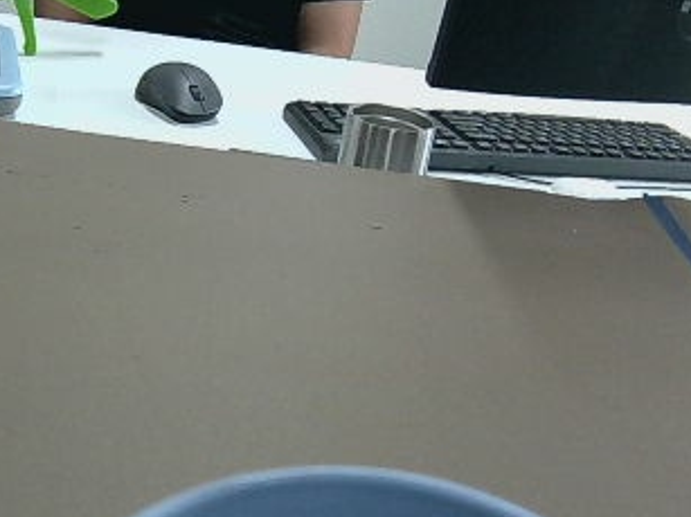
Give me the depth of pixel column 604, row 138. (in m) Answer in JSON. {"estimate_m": 1.08}
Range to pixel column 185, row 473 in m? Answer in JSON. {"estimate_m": 0.33}
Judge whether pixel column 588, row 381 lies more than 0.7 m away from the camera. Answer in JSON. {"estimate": false}
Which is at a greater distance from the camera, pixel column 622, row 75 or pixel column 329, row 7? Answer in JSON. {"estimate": "pixel column 329, row 7"}
